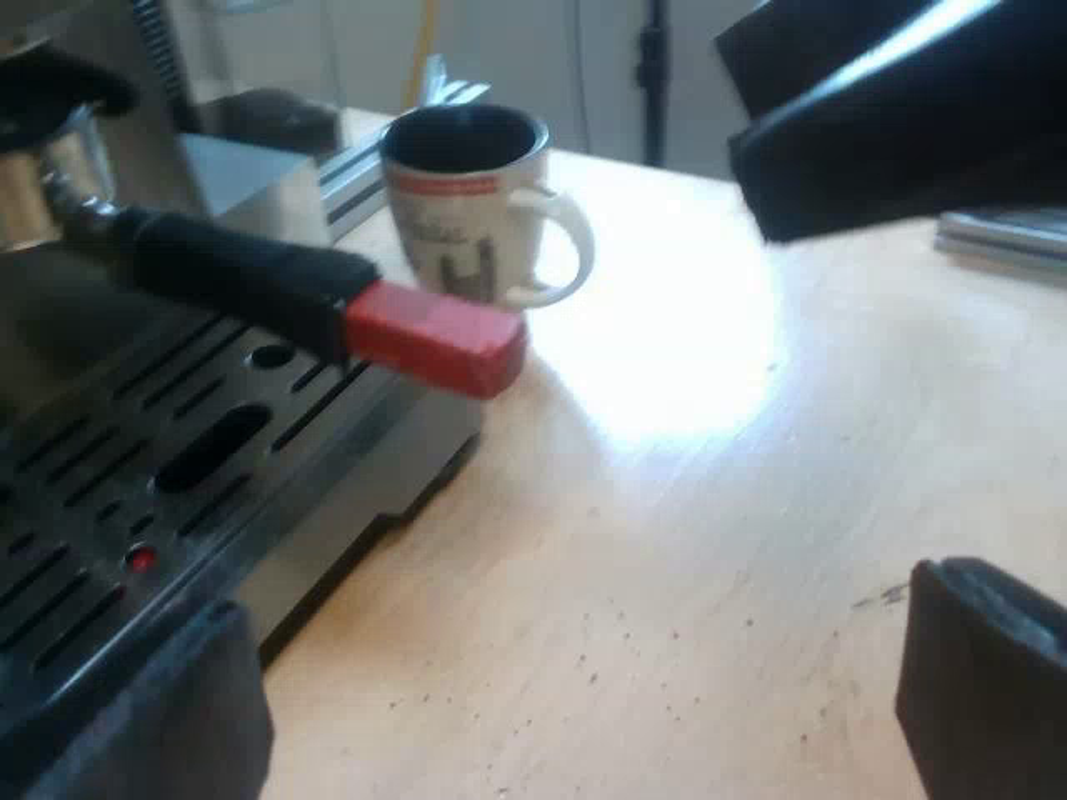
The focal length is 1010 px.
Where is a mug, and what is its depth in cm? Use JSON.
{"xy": [474, 207], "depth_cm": 46.1}
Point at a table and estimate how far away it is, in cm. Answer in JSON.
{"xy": [701, 552], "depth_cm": 40.3}
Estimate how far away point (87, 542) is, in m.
0.338
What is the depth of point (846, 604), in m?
0.380
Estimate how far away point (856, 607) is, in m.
0.379
